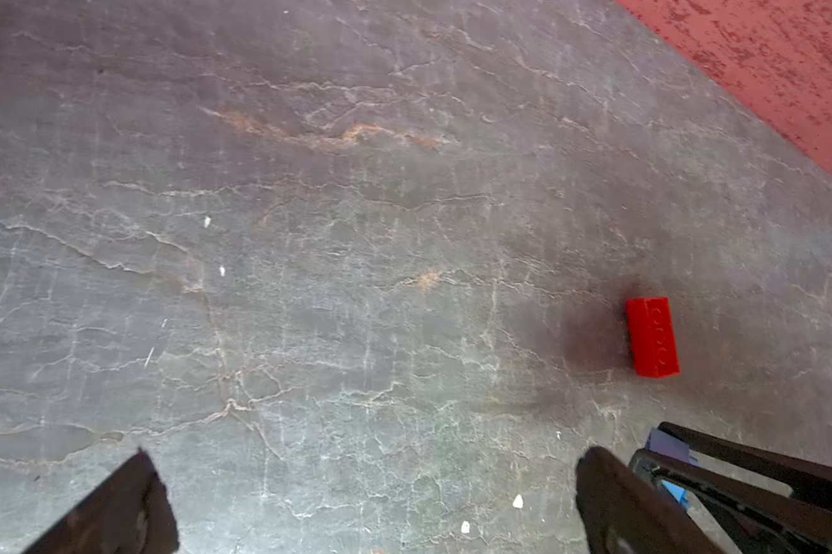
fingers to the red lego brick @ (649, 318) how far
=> 14.7 inches.
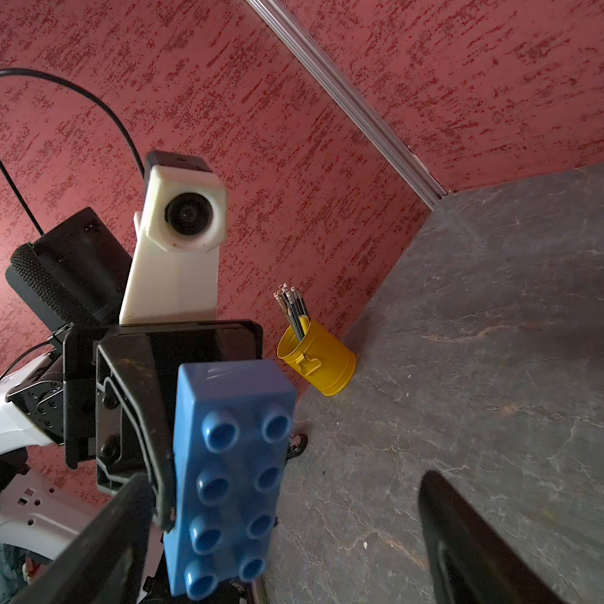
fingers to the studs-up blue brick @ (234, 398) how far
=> 1.1 inches.
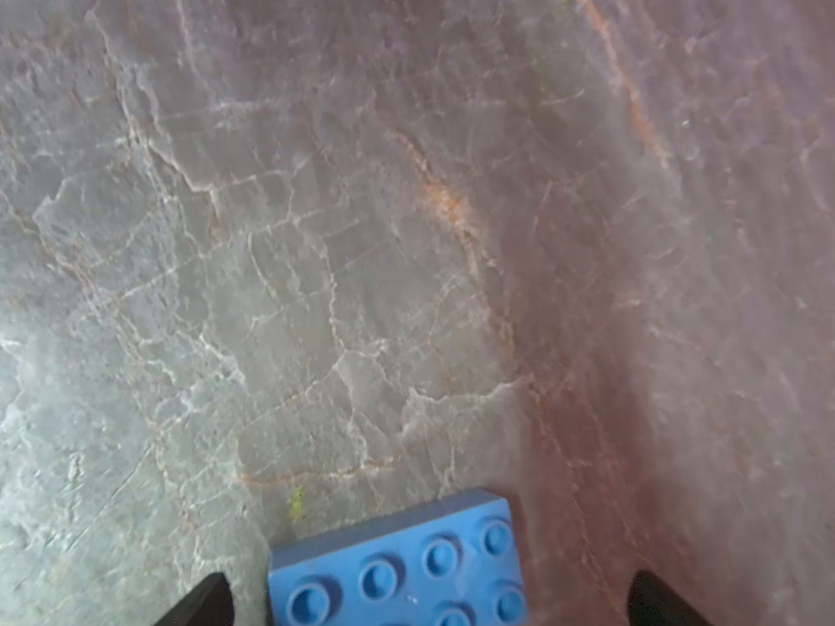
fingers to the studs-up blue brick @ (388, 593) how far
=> 0.6 inches.
